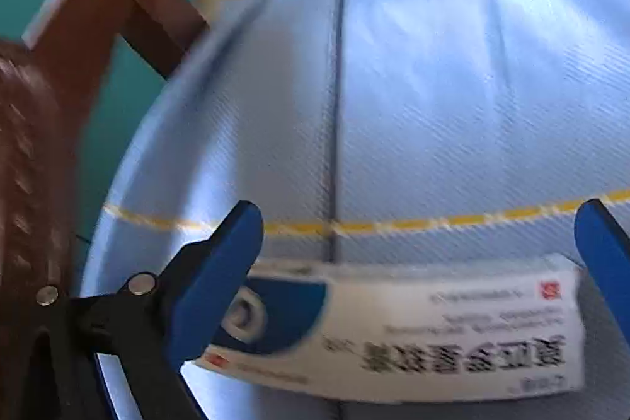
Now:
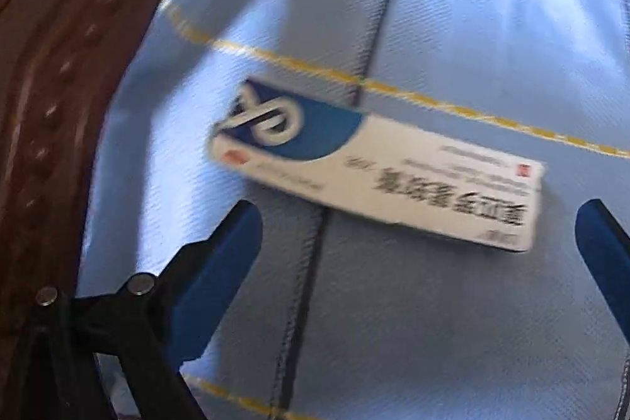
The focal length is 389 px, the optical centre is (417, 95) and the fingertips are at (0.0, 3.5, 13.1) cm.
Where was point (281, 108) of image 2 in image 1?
[241, 299]
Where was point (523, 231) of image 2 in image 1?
[567, 368]
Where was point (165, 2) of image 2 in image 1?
[111, 201]
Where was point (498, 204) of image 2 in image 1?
[525, 346]
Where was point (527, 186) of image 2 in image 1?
[559, 310]
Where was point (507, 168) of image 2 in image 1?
[526, 296]
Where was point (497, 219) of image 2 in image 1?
[527, 365]
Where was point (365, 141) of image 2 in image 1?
[336, 317]
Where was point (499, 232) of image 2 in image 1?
[535, 378]
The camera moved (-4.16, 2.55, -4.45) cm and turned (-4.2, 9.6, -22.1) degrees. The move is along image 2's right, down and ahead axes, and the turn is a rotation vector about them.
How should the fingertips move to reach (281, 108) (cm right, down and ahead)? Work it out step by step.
Match in image 1: (241, 299)
Lens distortion: too large to triangulate
Depth by eye ≈ 14.8 cm
Right of the camera ≈ -5.4 cm
Down from the camera ≈ 0.5 cm
From the fingertips = (right, down, depth) − fingertips = (-5.4, 0.5, 14.8) − (0.0, 3.5, 13.1) = (-5.4, -3.0, 1.7) cm
Is that point where the fingertips would close? no
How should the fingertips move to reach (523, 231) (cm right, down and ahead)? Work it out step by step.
Match in image 1: (567, 368)
Lens distortion: large, but it mostly cancels out here
Corrected for the turn = (567, 368) rotated by (4.2, -9.6, 22.1) degrees = (394, 343)
Disparity in x = 394 − 523 = -129 px
Pixels from centre = 394 − 417 = -23 px
Depth = (focal length × move right − pixels from centre × move ahead) ÷ disparity = (389 × (-4.16) − (-23) × (-4.45)) ÷ (-129) = (-1618.24 − 102.35) ÷ (-129) = -1720.59 ÷ (-129) = 13.3 cm
Right of the camera ≈ 3.9 cm
Down from the camera ≈ 5.0 cm
From the fingertips = (right, down, depth) − fingertips = (3.9, 5.0, 13.3) − (0.0, 3.5, 13.1) = (3.9, 1.5, 0.2) cm
Is that point where the fingertips would close? maybe
